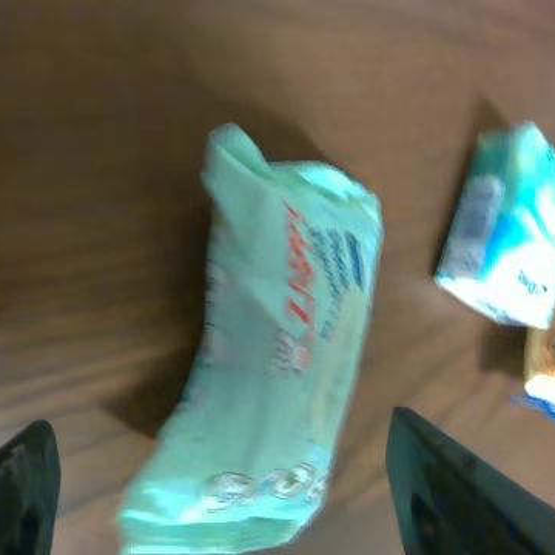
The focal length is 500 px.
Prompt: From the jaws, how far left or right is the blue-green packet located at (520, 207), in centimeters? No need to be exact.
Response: 13 cm right

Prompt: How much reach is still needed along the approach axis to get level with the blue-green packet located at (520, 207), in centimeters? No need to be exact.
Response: Approximately 13 cm

